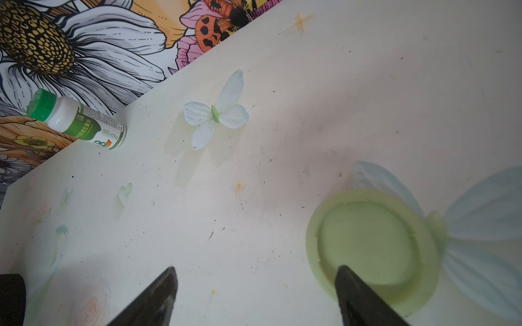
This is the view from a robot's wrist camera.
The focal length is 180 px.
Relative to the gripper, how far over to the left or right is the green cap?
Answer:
left by 11.3 in
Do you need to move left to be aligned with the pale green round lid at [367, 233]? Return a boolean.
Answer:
false
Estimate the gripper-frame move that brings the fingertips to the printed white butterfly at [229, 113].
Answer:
left by 1.5 in, up by 1.7 in, forward by 7.0 in
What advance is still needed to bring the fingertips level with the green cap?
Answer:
7.4 in
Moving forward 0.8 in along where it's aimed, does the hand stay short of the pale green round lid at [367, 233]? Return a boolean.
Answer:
true
